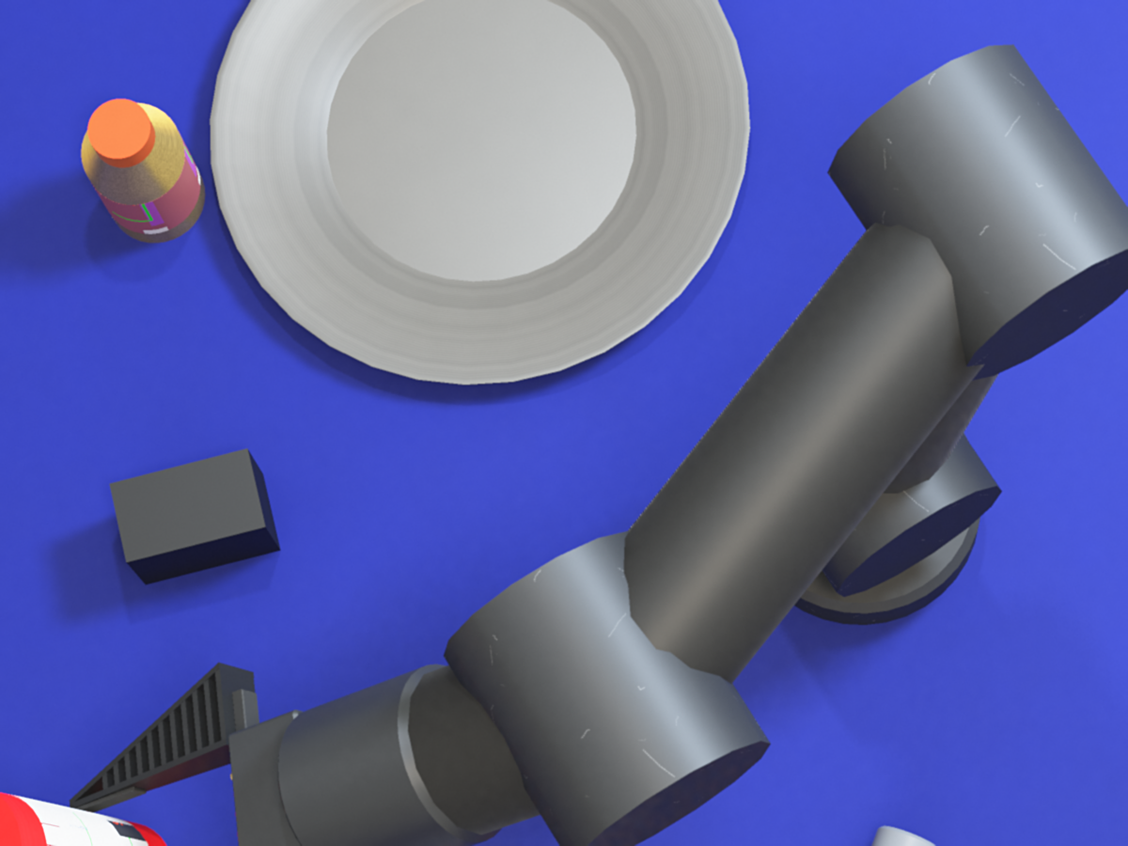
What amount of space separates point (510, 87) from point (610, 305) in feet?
0.42

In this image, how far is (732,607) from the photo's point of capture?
1289 mm

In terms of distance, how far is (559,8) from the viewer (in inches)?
68.56

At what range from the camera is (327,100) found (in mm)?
1736

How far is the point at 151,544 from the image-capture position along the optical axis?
1635 mm

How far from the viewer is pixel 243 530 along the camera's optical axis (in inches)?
64.34

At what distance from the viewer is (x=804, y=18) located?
5.694 feet

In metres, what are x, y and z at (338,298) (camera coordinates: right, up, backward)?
(-0.111, 0.061, -1.699)

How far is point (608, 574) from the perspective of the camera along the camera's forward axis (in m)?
1.29

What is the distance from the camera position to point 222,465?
5.391 ft

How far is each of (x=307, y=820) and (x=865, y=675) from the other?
0.39 meters

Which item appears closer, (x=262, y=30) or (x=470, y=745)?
(x=470, y=745)

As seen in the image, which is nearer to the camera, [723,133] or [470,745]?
[470,745]

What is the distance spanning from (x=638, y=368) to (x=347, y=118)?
0.644 ft

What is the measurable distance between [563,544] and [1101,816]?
0.939 feet

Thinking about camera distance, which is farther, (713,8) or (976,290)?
(713,8)

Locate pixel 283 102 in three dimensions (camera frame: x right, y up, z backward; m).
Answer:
(-0.140, 0.160, -1.731)
